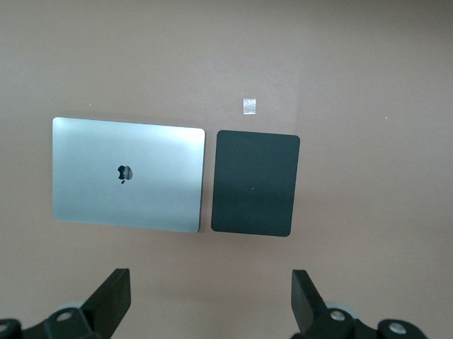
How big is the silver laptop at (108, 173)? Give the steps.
Actual span ≈ 30.1 cm
Edges: (53, 169), (201, 181)
Span in pixels = √((201 - 53)² + (181 - 169)²) = 148 px
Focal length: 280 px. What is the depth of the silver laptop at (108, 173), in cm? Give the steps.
Depth = focal length × actual span / span in pixels = 280 × 30.1 / 148 = 56.9 cm
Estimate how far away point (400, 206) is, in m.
0.548
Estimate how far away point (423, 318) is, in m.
0.577
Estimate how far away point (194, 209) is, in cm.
55.3
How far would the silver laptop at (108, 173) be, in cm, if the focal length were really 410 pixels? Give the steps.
Depth = focal length × actual span / span in pixels = 410 × 30.1 / 148 = 83.4 cm
